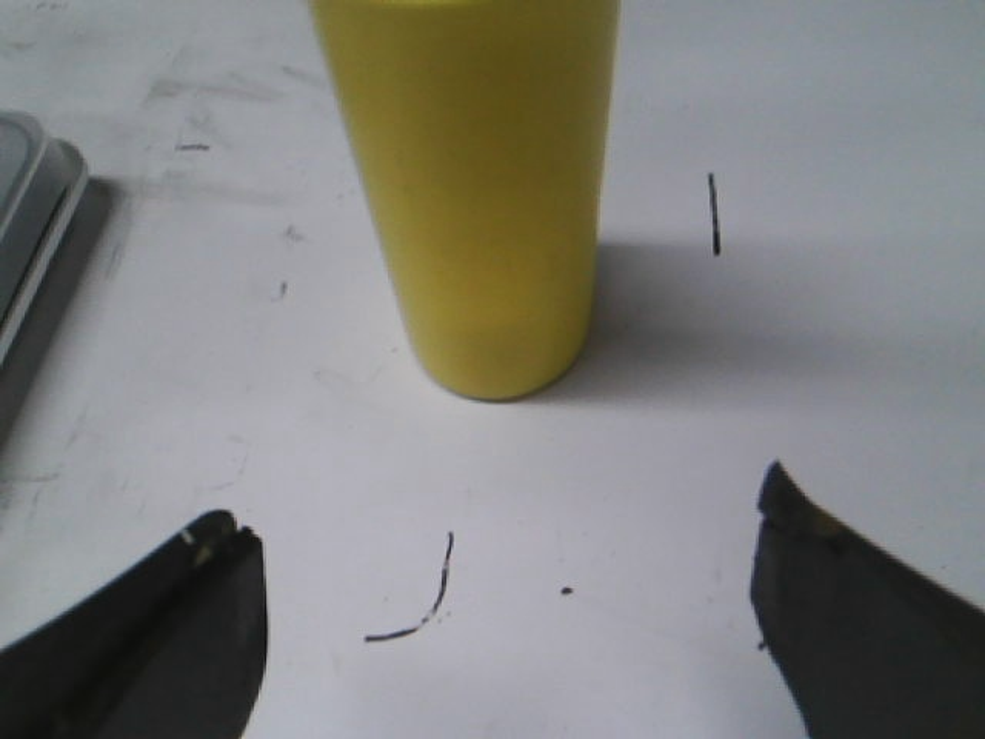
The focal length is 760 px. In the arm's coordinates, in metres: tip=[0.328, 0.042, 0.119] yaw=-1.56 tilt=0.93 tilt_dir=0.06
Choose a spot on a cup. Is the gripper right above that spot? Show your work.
Cup: at (473, 100)
Going straight down, the gripper lands at: (536, 678)
Error right in the image ~ -0.003 m
Error up in the image ~ 0.079 m
Image right, in the arm's axes = (cos(yaw), sin(yaw)) = (cos(-1.56), sin(-1.56)) = (0.011, -1.000)
Image up, in the arm's axes = (-sin(yaw), cos(yaw)) = (1.000, 0.011)
Move = error right * image right + error up * image up = -0.003 * (0.011, -1.000) + 0.079 * (1.000, 0.011) = (0.079, 0.004) m
Target = tip + move = (0.328, 0.042) + (0.079, 0.004) = (0.407, 0.046) m
Length of the move = sqrt(0.079**2 + 0.004**2) = 0.079 m
Lined up (within 0.02 m)? 0.079 >= 0.02, so no
